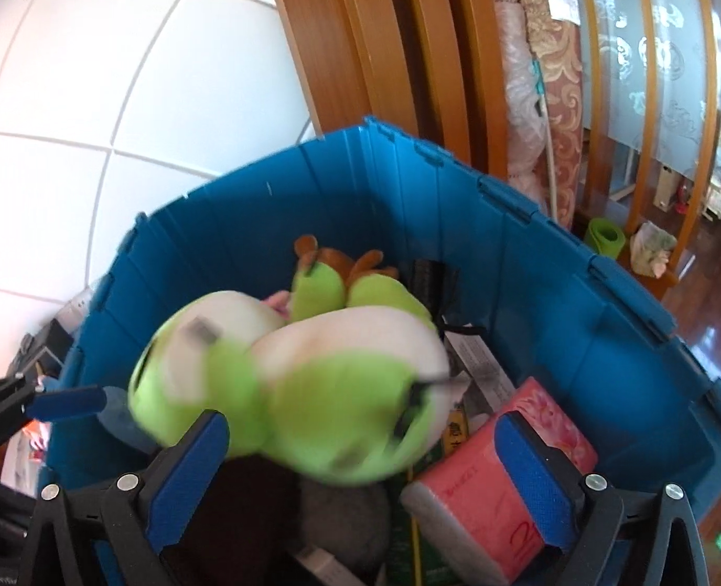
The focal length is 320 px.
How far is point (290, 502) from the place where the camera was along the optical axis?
169 millimetres

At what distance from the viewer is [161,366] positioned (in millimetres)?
148

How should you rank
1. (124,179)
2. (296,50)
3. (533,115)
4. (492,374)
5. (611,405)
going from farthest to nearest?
(533,115)
(124,179)
(296,50)
(492,374)
(611,405)

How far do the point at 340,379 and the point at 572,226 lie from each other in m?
1.20

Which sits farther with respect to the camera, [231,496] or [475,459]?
[231,496]

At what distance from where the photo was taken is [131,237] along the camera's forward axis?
0.35 metres

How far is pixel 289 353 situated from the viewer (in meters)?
0.15

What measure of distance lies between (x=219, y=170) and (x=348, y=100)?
12.43 inches

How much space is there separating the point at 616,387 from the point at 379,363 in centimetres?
14.3

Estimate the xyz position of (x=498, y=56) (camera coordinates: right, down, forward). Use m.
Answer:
(0.325, -0.574, 0.571)

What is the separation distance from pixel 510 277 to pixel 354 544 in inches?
8.62

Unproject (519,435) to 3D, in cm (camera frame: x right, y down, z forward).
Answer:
(4.9, 4.3, 8.4)

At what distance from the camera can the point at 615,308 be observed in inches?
5.23

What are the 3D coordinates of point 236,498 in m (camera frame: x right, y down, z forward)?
(-0.080, 0.129, 0.165)

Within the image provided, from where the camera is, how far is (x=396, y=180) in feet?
1.30

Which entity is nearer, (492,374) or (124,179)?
(492,374)

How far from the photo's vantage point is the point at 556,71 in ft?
1.99

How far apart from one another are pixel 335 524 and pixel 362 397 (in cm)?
11.5

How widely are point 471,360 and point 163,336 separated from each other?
24.3 cm

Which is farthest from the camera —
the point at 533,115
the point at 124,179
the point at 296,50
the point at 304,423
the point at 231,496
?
the point at 533,115

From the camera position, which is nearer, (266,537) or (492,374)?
(266,537)

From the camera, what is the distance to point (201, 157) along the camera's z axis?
0.60 meters

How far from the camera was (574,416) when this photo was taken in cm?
17.9
